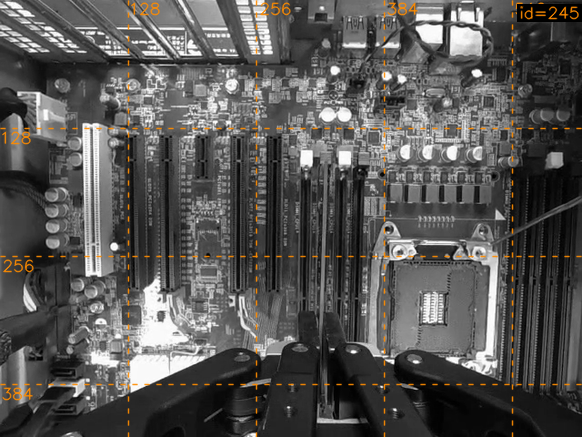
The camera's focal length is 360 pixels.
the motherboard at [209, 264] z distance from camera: 22 cm
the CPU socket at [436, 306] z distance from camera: 22 cm
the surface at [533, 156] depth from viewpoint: 21 cm
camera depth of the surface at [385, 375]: 9 cm
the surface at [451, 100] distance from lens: 20 cm
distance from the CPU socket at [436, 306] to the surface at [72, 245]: 22 cm
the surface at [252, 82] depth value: 21 cm
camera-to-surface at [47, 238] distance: 21 cm
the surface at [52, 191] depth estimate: 20 cm
